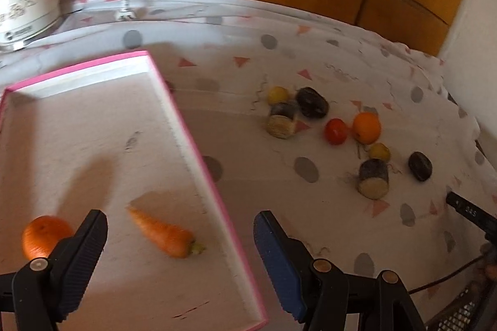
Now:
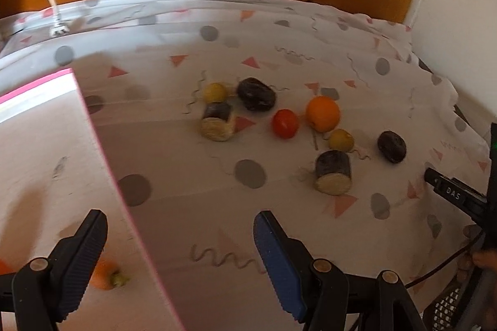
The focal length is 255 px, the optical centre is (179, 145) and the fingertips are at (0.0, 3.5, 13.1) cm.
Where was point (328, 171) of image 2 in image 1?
[371, 175]
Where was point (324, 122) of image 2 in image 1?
[367, 135]
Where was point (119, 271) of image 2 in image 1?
[195, 241]
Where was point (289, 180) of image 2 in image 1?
[337, 181]
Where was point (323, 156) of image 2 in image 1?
[366, 163]
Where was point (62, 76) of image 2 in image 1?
[138, 56]
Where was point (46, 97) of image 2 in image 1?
[119, 74]
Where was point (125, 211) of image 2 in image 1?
[204, 186]
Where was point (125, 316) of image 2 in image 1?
[193, 285]
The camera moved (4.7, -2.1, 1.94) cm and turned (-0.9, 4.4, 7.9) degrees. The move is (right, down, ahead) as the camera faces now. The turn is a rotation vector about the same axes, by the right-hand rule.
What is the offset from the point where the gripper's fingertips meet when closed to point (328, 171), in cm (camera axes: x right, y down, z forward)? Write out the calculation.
Same point in image 1: (371, 175)
Lens distortion: too large to triangulate
Depth ≈ 19.0 cm
Right of the camera ≈ 12.7 cm
Down from the camera ≈ 2.2 cm
Offset = (right, down, depth) - fingertips = (12.7, 2.2, 19.0) - (0.0, 3.5, 13.1) = (12.7, -1.3, 5.9) cm
Between the fingers? no
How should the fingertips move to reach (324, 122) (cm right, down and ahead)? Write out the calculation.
Same point in image 1: (367, 135)
Lens distortion: too large to triangulate
Depth ≈ 23.6 cm
Right of the camera ≈ 15.2 cm
Down from the camera ≈ -2.5 cm
Offset = (right, down, depth) - fingertips = (15.2, -2.5, 23.6) - (0.0, 3.5, 13.1) = (15.2, -6.0, 10.5) cm
Between the fingers? no
